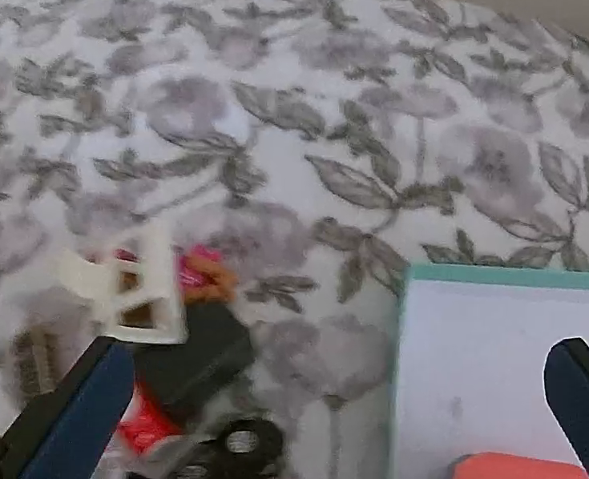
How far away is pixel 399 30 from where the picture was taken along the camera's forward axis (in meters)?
0.382

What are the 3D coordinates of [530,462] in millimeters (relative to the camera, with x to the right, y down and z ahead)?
(104, 103, 188)

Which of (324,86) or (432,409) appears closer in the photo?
(432,409)

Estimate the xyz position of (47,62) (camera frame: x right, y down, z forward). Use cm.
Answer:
(-22.1, -15.0, 37.5)

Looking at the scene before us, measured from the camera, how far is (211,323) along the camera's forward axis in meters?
0.215

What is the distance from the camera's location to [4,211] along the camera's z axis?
0.959 ft

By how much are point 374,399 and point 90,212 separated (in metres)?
0.201

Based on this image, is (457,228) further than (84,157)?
No

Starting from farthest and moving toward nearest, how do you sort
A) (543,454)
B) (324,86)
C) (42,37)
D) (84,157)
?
(42,37), (324,86), (84,157), (543,454)

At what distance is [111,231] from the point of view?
0.284 meters

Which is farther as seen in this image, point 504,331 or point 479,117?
point 479,117

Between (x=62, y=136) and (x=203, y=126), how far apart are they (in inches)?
4.01

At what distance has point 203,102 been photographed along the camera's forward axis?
0.321m

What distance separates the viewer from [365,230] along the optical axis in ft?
0.922

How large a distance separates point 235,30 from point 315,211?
19.5cm

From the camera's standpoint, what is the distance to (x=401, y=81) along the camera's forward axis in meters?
0.347

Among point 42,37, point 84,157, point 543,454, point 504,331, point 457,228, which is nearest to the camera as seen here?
point 543,454

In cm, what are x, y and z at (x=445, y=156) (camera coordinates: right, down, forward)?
(9.7, -5.3, 30.4)

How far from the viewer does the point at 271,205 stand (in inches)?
11.48

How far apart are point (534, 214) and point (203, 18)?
1.028 feet

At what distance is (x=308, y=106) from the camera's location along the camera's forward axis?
1.034ft

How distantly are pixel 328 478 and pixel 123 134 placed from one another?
0.815ft

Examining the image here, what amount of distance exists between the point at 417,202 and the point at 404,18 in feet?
0.652
